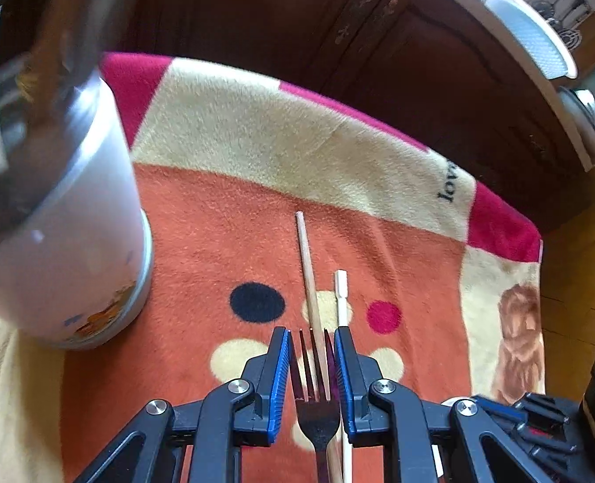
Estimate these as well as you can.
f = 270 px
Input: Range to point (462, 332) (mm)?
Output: Close to 231mm.
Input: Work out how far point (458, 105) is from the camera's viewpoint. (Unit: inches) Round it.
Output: Roughly 21in from the viewpoint.
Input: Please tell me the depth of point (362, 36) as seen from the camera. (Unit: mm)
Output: I'd say 430mm.
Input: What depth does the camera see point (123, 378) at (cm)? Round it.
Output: Roughly 12cm.
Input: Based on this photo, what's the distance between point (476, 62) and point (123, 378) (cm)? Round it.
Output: The distance is about 75cm.
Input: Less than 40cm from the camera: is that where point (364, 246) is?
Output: yes
